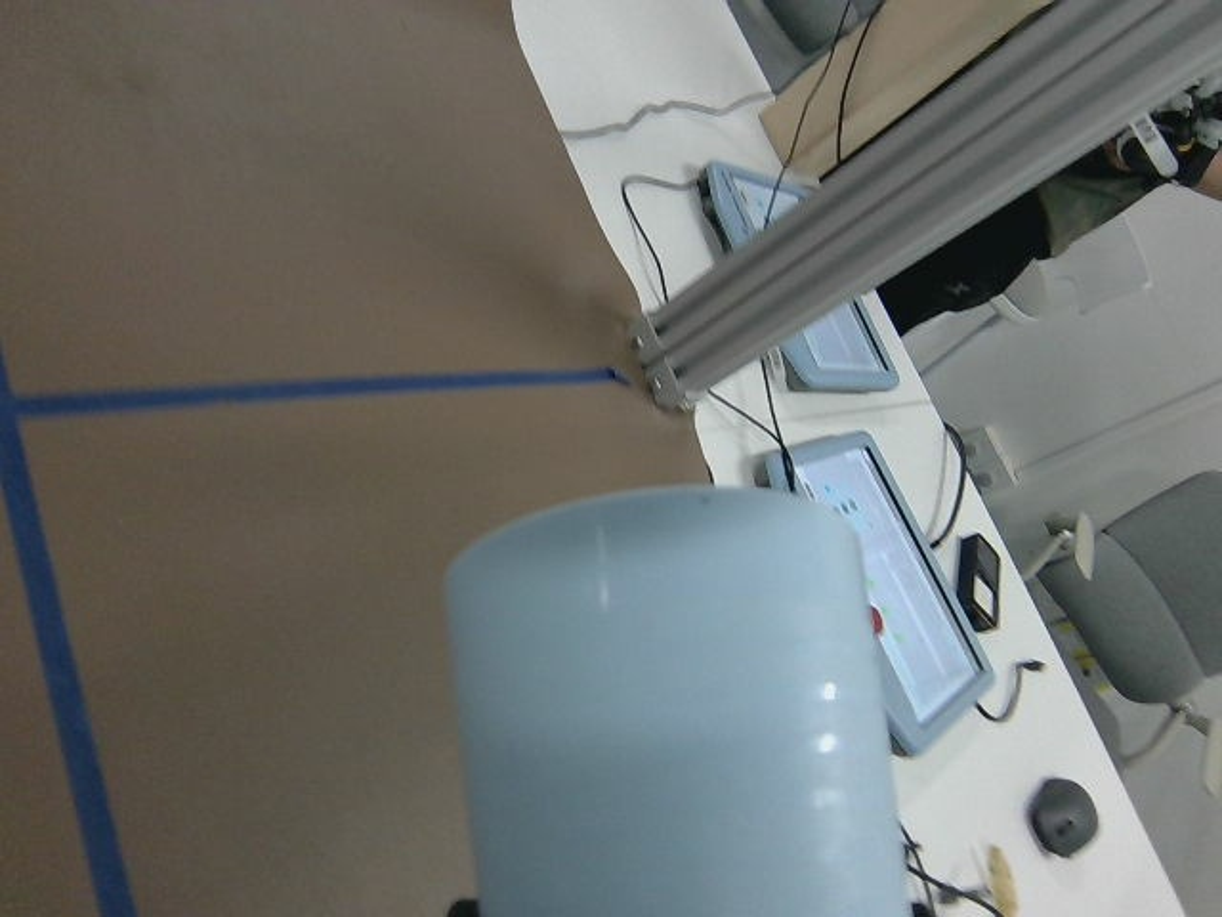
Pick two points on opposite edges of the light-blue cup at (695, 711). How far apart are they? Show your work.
Physical span ≈ 6.0 cm
Endpoints: (463, 737), (879, 691)
Span in pixels = √((879 - 463)² + (737 - 691)²) = 419 px
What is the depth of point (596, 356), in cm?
58.2
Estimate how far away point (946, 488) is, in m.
1.10
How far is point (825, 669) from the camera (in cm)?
11.9
